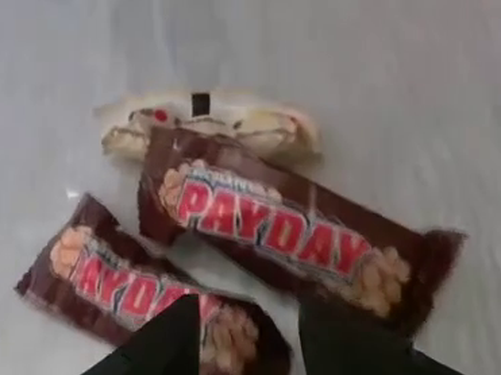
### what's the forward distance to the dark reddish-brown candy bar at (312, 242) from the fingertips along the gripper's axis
20 millimeters.

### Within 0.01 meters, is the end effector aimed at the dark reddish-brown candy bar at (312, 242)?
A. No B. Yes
A

